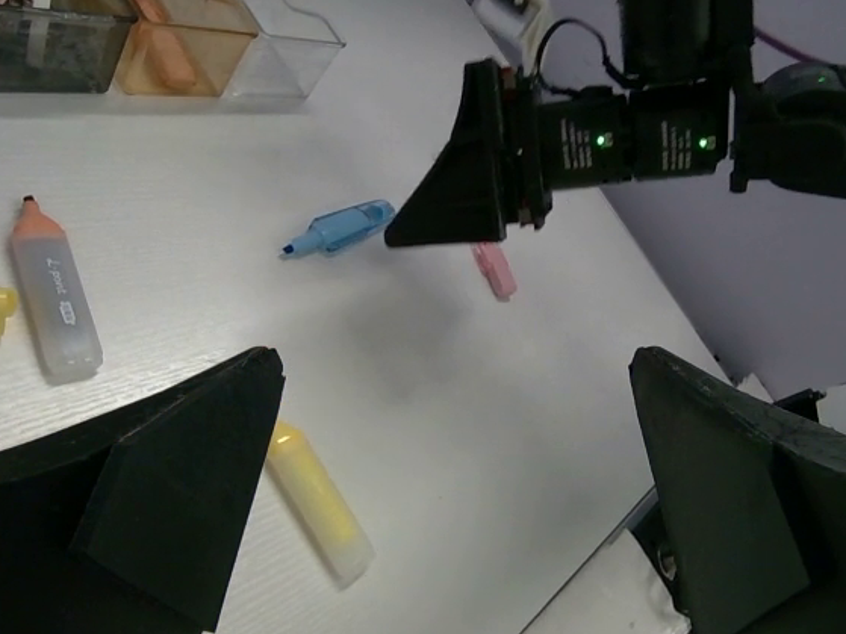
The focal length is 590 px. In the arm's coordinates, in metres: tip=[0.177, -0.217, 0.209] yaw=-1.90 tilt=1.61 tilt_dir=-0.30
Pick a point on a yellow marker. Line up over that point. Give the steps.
Yellow marker: pixel (303, 480)
Spot straight below the gripper: (204, 569)
Error right in the picture ≈ 0.036 m
Error up in the picture ≈ 0.052 m
Picture right, in the arm's axes = (cos(yaw), sin(yaw)) = (cos(-1.90), sin(-1.90)) = (-0.323, -0.946)
Picture up, in the arm's axes = (-sin(yaw), cos(yaw)) = (0.946, -0.323)
Move = error right · picture right + error up · picture up = 0.036 · (-0.323, -0.946) + 0.052 · (0.946, -0.323) = (0.038, -0.051) m
New position = tip + move = (0.177, -0.217) + (0.038, -0.051) = (0.215, -0.268) m
Length of the move = √(0.038² + (-0.051)²) = 0.064 m
Lined up before the move (within 0.02 m)? 0.064 ≥ 0.02, so no
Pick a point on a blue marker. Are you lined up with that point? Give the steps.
Blue marker: pixel (333, 232)
Spot straight below the gripper: (204, 569)
Error right in the picture ≈ 0.019 m
Error up in the picture ≈ 0.230 m
Picture right, in the arm's axes = (cos(yaw), sin(yaw)) = (cos(-1.90), sin(-1.90)) = (-0.323, -0.946)
Picture up, in the arm's axes = (-sin(yaw), cos(yaw)) = (0.946, -0.323)
Move = error right · picture right + error up · picture up = 0.019 · (-0.323, -0.946) + 0.230 · (0.946, -0.323) = (0.211, -0.092) m
New position = tip + move = (0.177, -0.217) + (0.211, -0.092) = (0.388, -0.309) m
Length of the move = √(0.211² + (-0.092)²) = 0.230 m
Lined up (within 0.02 m)? 0.230 ≥ 0.02, so no
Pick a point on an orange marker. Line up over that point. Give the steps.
Orange marker: pixel (52, 285)
Spot straight below the gripper: (204, 569)
Error right in the picture ≈ -0.112 m
Error up in the picture ≈ 0.108 m
Picture right, in the arm's axes = (cos(yaw), sin(yaw)) = (cos(-1.90), sin(-1.90)) = (-0.323, -0.946)
Picture up, in the arm's axes = (-sin(yaw), cos(yaw)) = (0.946, -0.323)
Move = error right · picture right + error up · picture up = -0.112 · (-0.323, -0.946) + 0.108 · (0.946, -0.323) = (0.138, 0.071) m
New position = tip + move = (0.177, -0.217) + (0.138, 0.071) = (0.315, -0.146) m
Length of the move = √(0.138² + 0.071²) = 0.155 m
Lined up before the move (within 0.02 m)? 0.155 ≥ 0.02, so no
